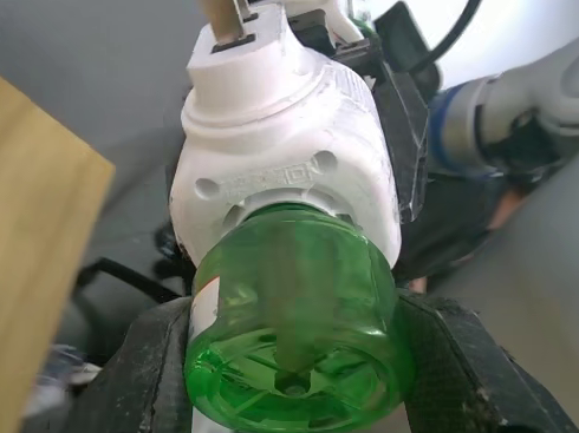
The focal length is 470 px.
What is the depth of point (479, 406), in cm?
6.1
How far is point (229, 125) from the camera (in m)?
0.09
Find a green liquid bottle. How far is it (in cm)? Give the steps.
Pixel: (298, 354)
Opposite edges: (190, 320), (396, 320)
Span in the image = 396 - 190 = 206 px
Physical span: about 3.5 cm
Depth = focal length * physical span / span in the image = 470 * 3.5 / 206 = 8.0 cm
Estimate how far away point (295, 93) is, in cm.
9.2
